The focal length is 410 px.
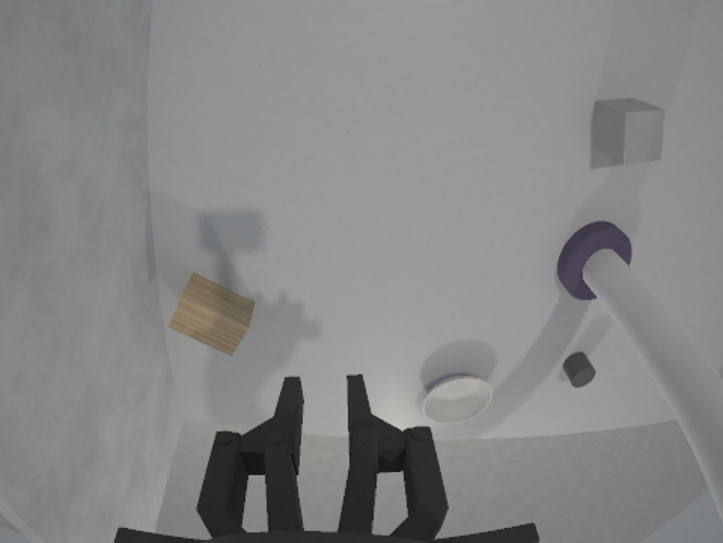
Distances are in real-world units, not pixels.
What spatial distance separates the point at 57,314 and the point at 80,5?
0.601 ft

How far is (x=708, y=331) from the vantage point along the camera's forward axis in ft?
1.63

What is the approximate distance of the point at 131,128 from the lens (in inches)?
10.67

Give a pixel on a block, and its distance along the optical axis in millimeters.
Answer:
(213, 314), 359 millimeters

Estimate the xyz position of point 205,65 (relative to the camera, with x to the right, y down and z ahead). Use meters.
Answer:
(-0.122, -0.163, 0.279)

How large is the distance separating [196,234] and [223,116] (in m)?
0.12

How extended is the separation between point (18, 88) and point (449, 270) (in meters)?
0.37

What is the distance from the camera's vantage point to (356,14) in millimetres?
268

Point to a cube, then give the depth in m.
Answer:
(628, 130), 0.278 m

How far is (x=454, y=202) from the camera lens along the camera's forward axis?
1.179 feet

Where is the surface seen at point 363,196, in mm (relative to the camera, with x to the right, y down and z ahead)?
(2, -65, 351)

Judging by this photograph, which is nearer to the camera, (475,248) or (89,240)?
(89,240)

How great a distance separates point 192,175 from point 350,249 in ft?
0.52

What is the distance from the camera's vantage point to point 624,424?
606 mm

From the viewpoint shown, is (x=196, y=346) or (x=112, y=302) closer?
(x=112, y=302)

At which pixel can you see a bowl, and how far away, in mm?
(457, 400), 504 mm

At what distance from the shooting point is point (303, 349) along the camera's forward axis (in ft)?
1.45

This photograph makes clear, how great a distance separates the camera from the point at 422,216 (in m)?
0.36

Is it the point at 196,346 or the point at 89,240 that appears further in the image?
the point at 196,346

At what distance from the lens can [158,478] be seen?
0.40 meters

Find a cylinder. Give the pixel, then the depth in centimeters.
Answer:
[579,370], 45.9 centimeters
